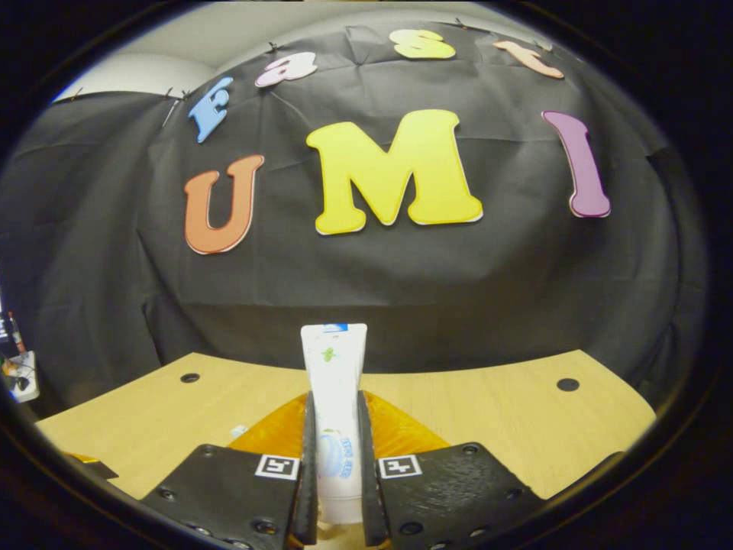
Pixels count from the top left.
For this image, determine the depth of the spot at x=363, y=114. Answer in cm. 47.2 cm.
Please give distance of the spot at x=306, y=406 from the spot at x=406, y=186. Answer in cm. 47.5 cm.
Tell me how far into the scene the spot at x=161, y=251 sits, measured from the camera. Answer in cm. 61.7 cm.
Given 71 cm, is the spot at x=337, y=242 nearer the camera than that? Yes.
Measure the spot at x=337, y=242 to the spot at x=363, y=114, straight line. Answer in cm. 37.0 cm.
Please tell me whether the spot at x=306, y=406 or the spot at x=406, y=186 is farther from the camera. The spot at x=406, y=186.
